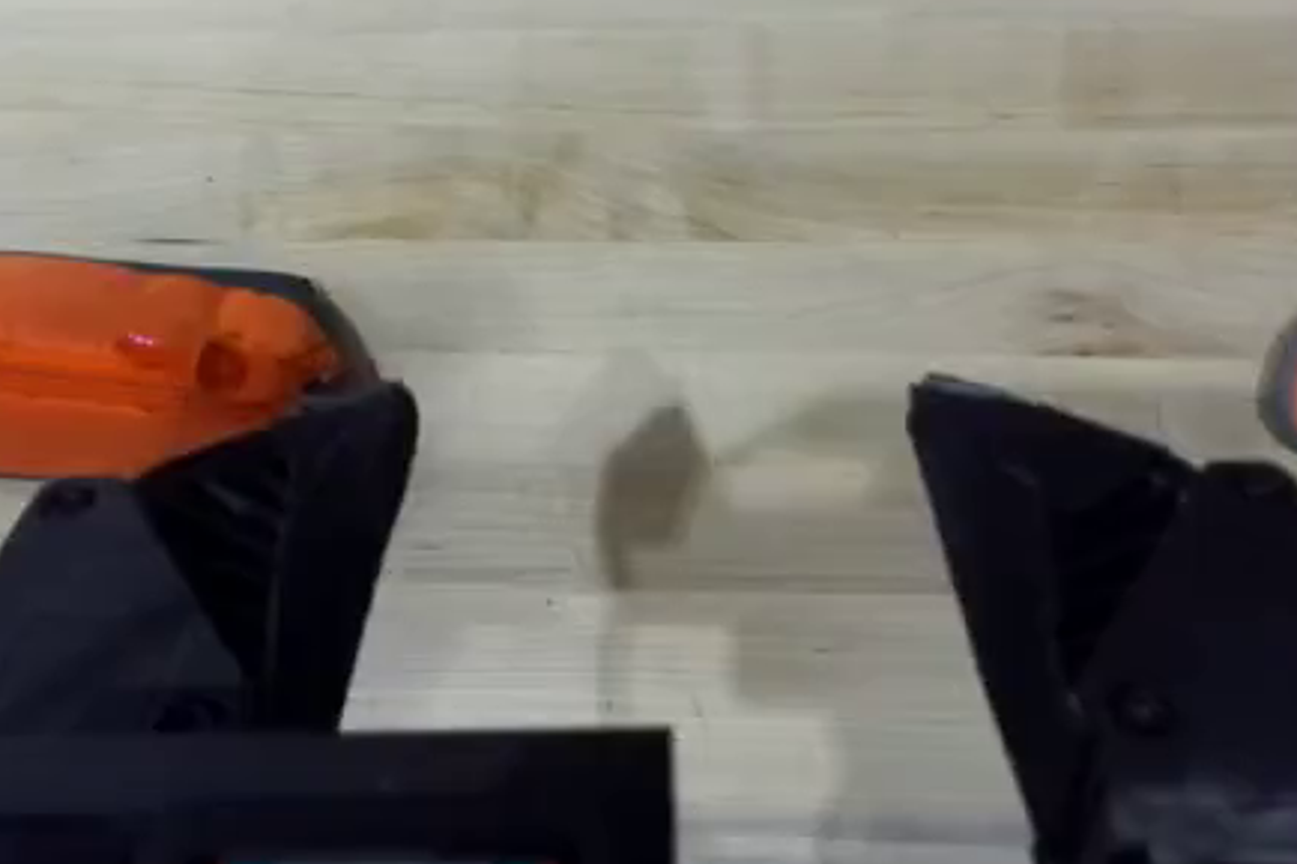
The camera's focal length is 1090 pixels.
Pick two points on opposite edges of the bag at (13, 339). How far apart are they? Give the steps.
True span ≈ 8.1 cm
Edge pixels: (13, 255), (13, 476)
Span in the image = 476 - 255 = 221 px
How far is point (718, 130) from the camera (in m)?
0.45
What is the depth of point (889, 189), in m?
0.44
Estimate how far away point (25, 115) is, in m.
0.47
